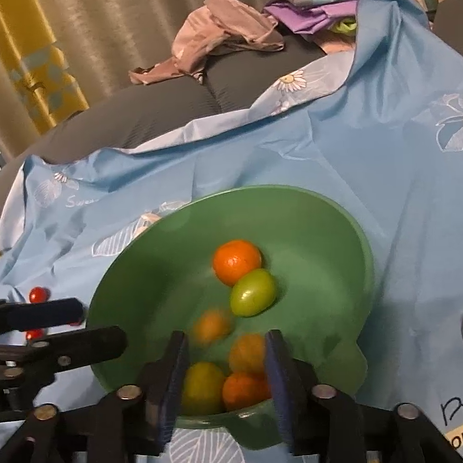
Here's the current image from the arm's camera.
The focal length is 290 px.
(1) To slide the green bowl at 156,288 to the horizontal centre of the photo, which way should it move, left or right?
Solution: right
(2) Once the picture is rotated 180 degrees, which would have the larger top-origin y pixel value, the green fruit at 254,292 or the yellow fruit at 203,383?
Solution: the green fruit
